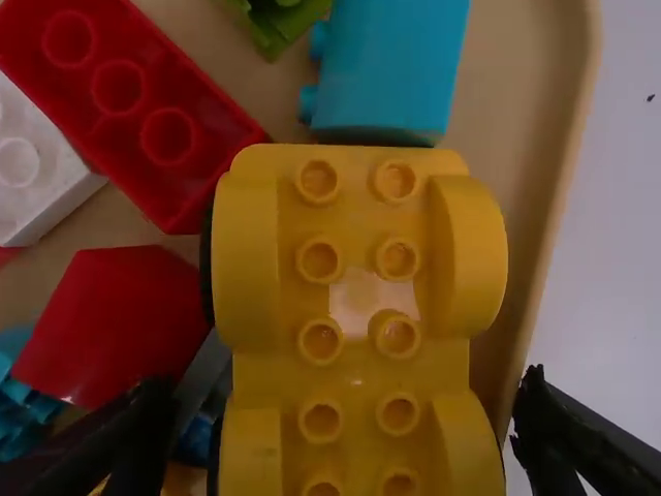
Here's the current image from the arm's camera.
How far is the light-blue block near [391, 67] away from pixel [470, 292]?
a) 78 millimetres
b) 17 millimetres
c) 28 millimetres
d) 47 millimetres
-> d) 47 millimetres
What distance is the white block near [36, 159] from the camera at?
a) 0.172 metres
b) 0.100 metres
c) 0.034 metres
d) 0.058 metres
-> b) 0.100 metres
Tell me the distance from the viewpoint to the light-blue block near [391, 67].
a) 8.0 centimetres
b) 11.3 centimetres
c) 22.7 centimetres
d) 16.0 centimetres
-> a) 8.0 centimetres
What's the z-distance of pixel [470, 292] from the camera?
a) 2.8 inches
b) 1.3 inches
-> a) 2.8 inches
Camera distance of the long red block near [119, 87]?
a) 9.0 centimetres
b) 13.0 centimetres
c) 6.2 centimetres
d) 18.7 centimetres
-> a) 9.0 centimetres
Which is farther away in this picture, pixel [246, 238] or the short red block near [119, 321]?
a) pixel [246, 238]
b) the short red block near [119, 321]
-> b) the short red block near [119, 321]
